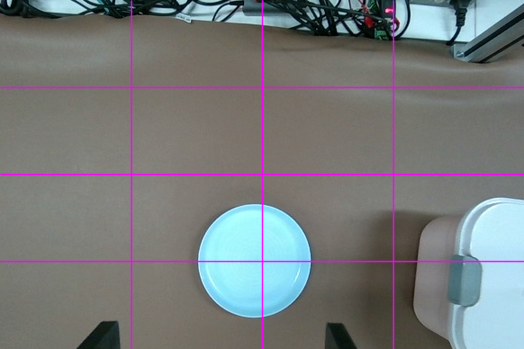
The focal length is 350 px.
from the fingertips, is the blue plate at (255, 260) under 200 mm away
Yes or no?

no

